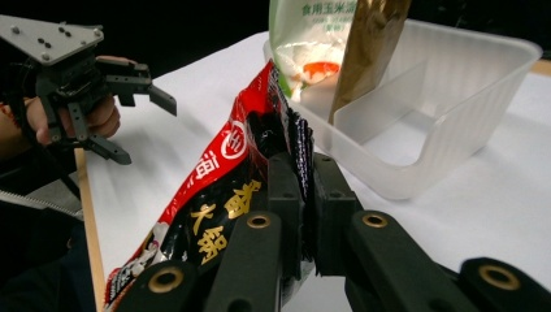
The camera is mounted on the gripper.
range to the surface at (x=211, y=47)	130.9 centimeters
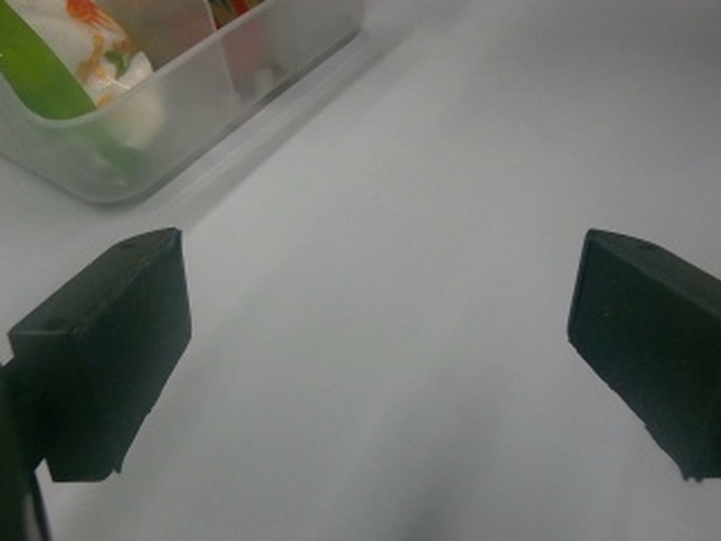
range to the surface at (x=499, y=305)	18.1 centimeters
